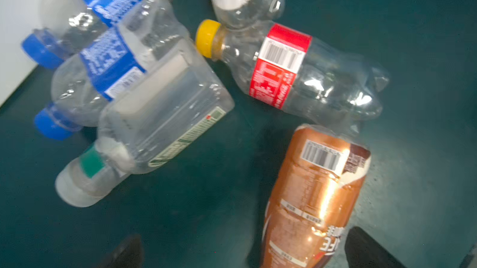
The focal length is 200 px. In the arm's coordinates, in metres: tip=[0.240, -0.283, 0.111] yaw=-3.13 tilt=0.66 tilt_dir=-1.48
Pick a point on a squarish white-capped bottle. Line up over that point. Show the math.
Squarish white-capped bottle: pixel (149, 120)
Going straight down, the gripper lands at: (245, 201)
Offset right in the image ≈ -0.069 m
Offset up in the image ≈ 0.064 m
Image right, in the arm's axes = (cos(yaw), sin(yaw)) = (cos(-3.13), sin(-3.13)) = (-1.000, -0.012)
Image up, in the arm's axes = (-sin(yaw), cos(yaw)) = (0.012, -1.000)
Move = offset right × image right + offset up × image up = -0.069 × (-1.000, -0.012) + 0.064 × (0.012, -1.000) = (0.070, -0.063) m
New position = tip + move = (0.240, -0.283) + (0.070, -0.063) = (0.310, -0.346) m
Length of the move = √(0.070² + (-0.063)²) = 0.094 m
Lined up to begin with (within 0.02 m)? 0.094 ≥ 0.02, so no
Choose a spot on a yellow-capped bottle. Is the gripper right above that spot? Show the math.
Yellow-capped bottle: pixel (293, 73)
Going straight down, the gripper lands at: (245, 201)
Offset right in the image ≈ 0.038 m
Offset up in the image ≈ 0.093 m
Image right, in the arm's axes = (cos(yaw), sin(yaw)) = (cos(-3.13), sin(-3.13)) = (-1.000, -0.012)
Image up, in the arm's axes = (-sin(yaw), cos(yaw)) = (0.012, -1.000)
Move = offset right × image right + offset up × image up = 0.038 × (-1.000, -0.012) + 0.093 × (0.012, -1.000) = (-0.037, -0.093) m
New position = tip + move = (0.240, -0.283) + (-0.037, -0.093) = (0.203, -0.376) m
Length of the move = √((-0.037)² + (-0.093)²) = 0.100 m
Lined up (within 0.02 m)? 0.100 ≥ 0.02, so no
